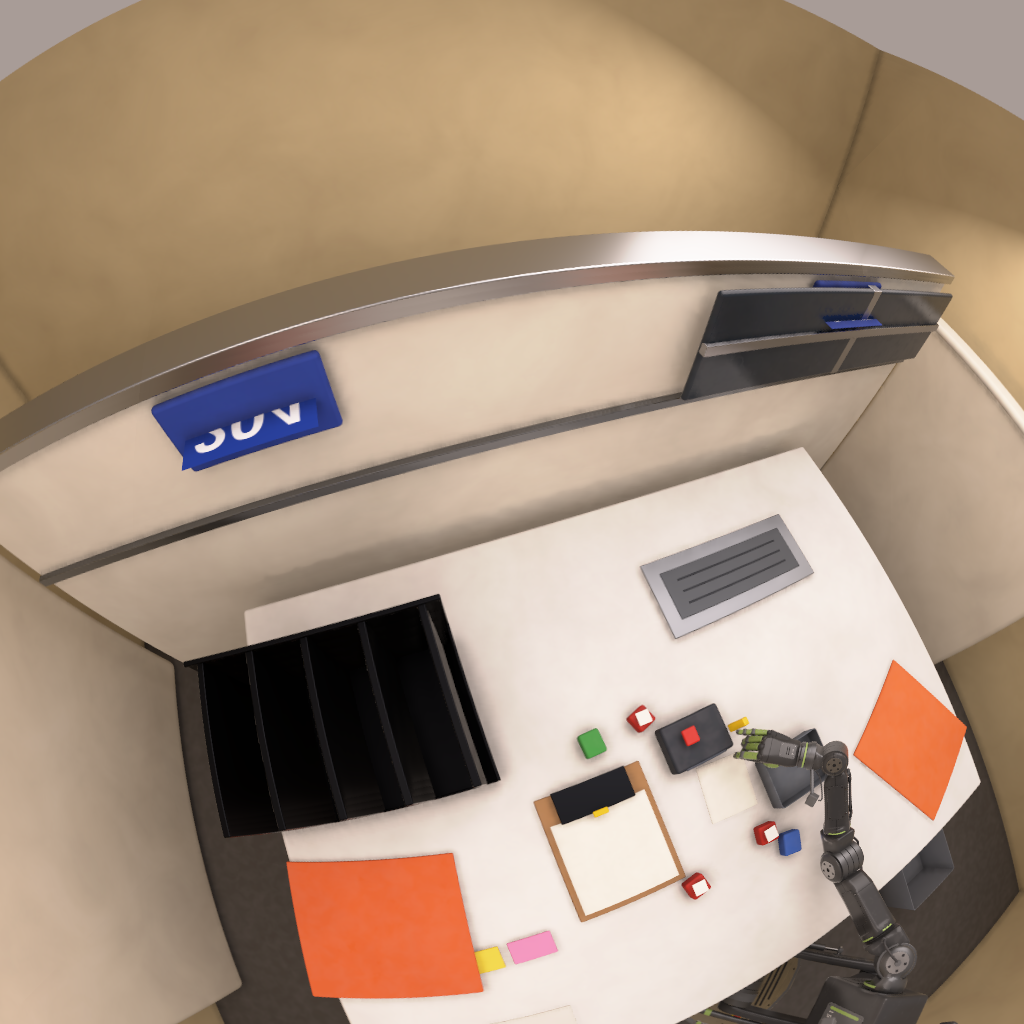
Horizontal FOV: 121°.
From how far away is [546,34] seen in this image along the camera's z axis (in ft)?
3.125

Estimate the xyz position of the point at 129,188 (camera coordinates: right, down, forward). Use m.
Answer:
(-1.155, -0.976, 0.893)

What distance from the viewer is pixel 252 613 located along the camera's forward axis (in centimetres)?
116.2

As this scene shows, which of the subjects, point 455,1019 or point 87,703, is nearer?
point 455,1019

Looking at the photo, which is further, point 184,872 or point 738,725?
point 184,872

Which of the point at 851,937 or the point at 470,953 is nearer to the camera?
the point at 470,953

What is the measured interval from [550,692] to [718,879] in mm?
635

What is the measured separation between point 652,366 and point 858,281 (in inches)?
26.45

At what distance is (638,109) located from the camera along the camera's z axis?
48.80 inches

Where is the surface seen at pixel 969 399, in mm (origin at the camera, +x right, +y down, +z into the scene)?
(1838, -452, 1281)

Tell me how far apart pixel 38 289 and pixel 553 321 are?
5.711 feet

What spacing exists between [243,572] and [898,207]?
293.5cm

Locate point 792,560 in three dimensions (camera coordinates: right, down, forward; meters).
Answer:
(0.830, 0.143, 1.259)

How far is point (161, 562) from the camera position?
3.235 feet

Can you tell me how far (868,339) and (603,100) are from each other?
1.154 metres

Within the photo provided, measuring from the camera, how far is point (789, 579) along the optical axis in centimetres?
122.9

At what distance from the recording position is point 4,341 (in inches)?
38.73

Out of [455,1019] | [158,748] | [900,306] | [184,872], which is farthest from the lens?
[158,748]

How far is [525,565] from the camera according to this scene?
1262 millimetres

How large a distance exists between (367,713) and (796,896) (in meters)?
1.170

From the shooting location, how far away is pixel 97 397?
0.581m

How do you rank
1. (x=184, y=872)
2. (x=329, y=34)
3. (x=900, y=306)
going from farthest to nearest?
(x=184, y=872) > (x=900, y=306) > (x=329, y=34)

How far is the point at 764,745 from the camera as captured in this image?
34.23 inches
